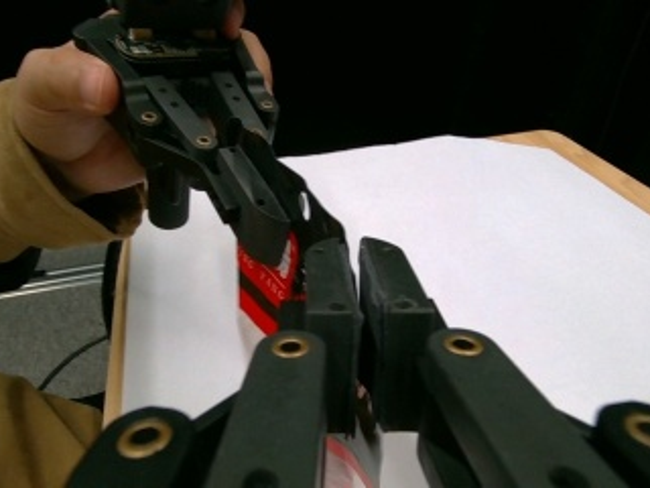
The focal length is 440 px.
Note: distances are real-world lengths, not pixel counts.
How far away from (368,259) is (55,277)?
1487 mm

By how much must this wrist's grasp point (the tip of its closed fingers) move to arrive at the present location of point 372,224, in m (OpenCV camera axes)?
(0.040, -0.025, 0.318)

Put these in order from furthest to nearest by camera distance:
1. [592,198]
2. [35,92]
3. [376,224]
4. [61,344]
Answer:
[61,344] → [592,198] → [376,224] → [35,92]

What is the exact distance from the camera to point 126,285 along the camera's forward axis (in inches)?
14.48

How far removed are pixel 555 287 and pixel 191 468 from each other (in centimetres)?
37.7

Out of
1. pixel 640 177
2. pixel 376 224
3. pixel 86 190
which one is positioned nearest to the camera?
pixel 86 190

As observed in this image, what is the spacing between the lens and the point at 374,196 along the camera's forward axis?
468 millimetres

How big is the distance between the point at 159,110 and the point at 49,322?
1262 mm

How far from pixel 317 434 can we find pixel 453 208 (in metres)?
0.430

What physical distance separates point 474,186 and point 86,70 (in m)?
0.413

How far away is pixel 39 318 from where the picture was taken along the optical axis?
1.196 meters

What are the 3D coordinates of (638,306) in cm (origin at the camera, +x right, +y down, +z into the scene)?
(24.9, 4.9, 35.5)

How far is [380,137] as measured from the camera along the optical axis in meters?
1.334

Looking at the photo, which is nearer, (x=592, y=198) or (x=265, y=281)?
(x=265, y=281)

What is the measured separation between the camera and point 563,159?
1.773 feet

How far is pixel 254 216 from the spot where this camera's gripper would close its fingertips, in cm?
4.4

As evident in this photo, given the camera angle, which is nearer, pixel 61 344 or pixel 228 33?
pixel 228 33

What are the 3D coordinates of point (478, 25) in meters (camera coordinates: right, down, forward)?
(0.424, -0.605, 1.228)

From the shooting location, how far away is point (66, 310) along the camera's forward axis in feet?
4.021

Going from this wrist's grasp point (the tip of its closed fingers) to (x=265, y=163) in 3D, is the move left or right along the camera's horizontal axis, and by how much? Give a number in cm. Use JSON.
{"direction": "left", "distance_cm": 2.7}

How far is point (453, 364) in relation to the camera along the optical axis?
6.4 centimetres

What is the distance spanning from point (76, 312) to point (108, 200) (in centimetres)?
109.0

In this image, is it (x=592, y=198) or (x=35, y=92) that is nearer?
(x=35, y=92)

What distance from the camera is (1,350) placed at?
1.109m

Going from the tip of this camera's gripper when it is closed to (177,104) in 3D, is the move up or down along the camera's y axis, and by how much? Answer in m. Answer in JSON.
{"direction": "up", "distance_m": 0.061}

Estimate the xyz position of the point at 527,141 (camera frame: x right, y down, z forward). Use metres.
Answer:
(0.275, -0.140, 0.605)

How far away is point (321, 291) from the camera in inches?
3.22
